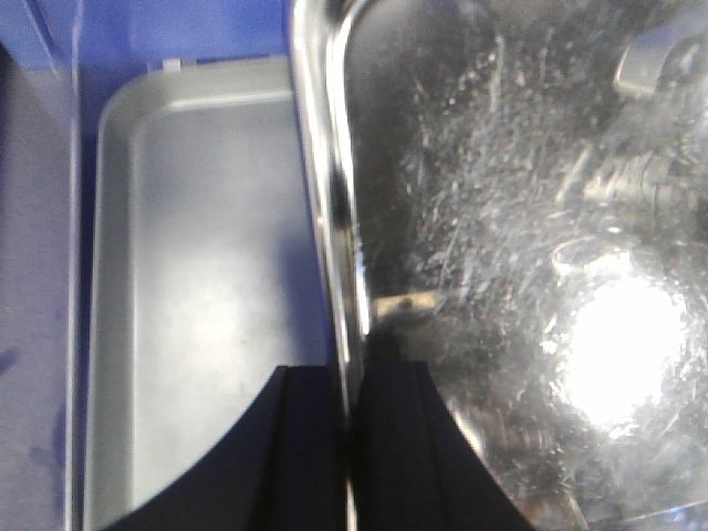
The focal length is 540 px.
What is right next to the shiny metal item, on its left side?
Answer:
a dull grey tray
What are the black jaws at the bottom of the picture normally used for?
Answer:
They are used for gripping and picking up objects.
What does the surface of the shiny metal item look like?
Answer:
It is covered in small scratches and scuff marks, with bright reflections.
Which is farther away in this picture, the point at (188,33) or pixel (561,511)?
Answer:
the point at (188,33)
